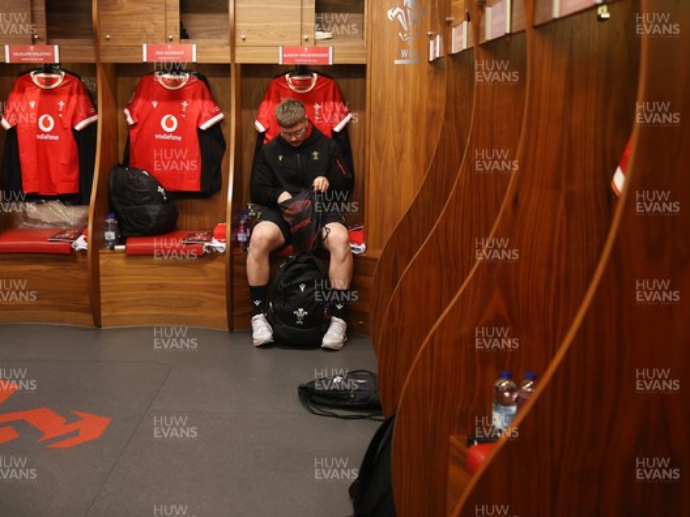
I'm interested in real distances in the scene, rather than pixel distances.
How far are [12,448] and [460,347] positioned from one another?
72.2 inches

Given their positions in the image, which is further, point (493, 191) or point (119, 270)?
point (119, 270)

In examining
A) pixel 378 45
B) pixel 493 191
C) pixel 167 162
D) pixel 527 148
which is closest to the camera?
pixel 527 148

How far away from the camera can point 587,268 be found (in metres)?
1.67

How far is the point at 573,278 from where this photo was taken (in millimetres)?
1681

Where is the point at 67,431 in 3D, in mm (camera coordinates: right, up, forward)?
(-1071, -668, 3004)

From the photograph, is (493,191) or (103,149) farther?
(103,149)

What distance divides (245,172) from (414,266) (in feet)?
8.46

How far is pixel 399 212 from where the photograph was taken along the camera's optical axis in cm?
397

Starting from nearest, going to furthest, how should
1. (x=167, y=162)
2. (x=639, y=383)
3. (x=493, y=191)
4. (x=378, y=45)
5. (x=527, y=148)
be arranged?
(x=639, y=383), (x=527, y=148), (x=493, y=191), (x=378, y=45), (x=167, y=162)

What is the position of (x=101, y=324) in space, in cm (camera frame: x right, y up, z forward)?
(-141, -38, 452)

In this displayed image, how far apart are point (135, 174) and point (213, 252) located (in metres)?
0.70

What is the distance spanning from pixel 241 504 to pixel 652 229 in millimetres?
1664

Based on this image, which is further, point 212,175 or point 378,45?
point 212,175

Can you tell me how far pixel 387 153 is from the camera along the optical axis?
13.2 ft

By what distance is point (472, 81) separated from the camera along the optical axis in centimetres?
285

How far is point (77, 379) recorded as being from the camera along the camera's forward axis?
3610 mm

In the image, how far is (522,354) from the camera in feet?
5.89

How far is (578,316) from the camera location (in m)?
1.27

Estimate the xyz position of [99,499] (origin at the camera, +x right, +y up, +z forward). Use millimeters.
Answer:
(-773, -761, 2456)

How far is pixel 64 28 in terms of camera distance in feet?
16.2

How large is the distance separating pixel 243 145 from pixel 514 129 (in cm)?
293

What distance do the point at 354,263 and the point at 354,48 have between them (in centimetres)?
123
